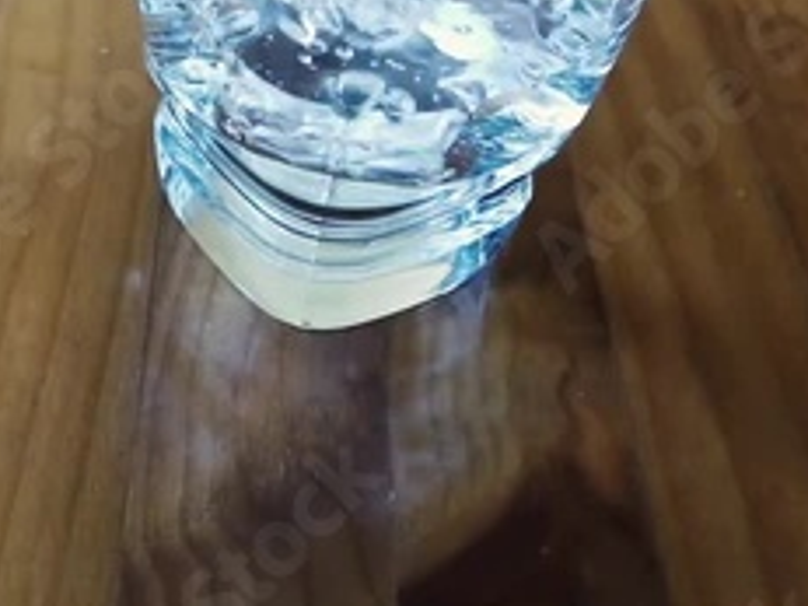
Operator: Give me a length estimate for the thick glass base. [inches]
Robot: 2.0 in
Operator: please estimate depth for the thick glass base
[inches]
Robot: 15.0 in
